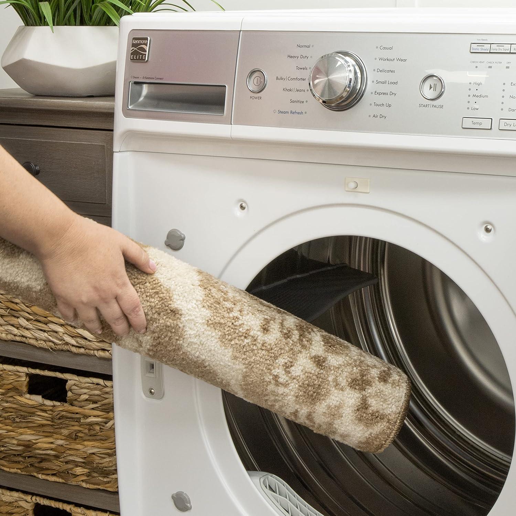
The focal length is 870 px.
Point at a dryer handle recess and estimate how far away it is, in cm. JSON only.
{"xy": [177, 97], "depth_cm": 114.5}
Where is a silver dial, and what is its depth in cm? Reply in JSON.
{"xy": [338, 80], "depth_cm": 102.4}
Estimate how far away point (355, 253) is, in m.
1.299
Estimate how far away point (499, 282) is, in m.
1.026
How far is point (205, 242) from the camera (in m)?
1.185
